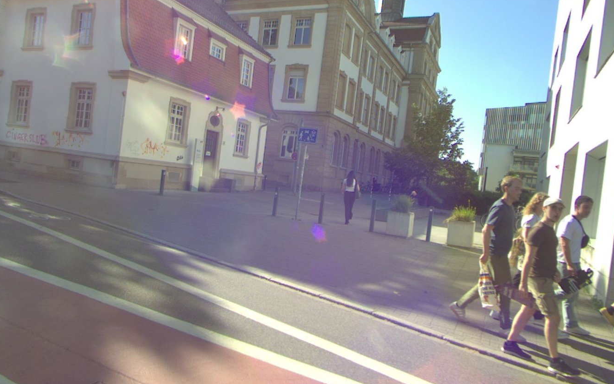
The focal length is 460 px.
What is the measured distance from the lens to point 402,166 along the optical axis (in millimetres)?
27235

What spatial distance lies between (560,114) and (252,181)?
48.6 ft

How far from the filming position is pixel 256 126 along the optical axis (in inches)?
1002

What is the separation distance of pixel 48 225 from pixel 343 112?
32.0m

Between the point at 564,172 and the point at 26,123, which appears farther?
the point at 26,123

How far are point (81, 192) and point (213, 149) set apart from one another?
8257 mm

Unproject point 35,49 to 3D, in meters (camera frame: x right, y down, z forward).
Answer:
(-11.62, -5.85, 18.20)

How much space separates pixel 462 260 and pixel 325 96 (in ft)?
88.2

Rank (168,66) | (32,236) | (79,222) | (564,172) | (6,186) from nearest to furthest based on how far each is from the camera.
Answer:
1. (32,236)
2. (79,222)
3. (6,186)
4. (564,172)
5. (168,66)

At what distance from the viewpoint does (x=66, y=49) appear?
17592mm

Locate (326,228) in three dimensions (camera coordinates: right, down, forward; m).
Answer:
(0.53, 0.99, 13.02)

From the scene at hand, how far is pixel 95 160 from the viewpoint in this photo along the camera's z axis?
16.7 metres

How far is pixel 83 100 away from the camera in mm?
17569

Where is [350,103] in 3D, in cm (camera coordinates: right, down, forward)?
(381, -768, 4121)

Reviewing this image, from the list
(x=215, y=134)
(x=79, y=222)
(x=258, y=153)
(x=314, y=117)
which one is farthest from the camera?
(x=314, y=117)

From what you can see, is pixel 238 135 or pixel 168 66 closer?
pixel 168 66

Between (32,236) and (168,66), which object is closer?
(32,236)

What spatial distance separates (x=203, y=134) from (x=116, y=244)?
13462 mm

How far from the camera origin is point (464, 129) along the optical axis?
26.5 m

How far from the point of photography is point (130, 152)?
16733mm

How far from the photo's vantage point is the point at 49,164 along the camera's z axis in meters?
17.7

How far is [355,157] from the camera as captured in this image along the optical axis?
149 feet

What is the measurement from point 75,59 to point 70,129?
271 centimetres
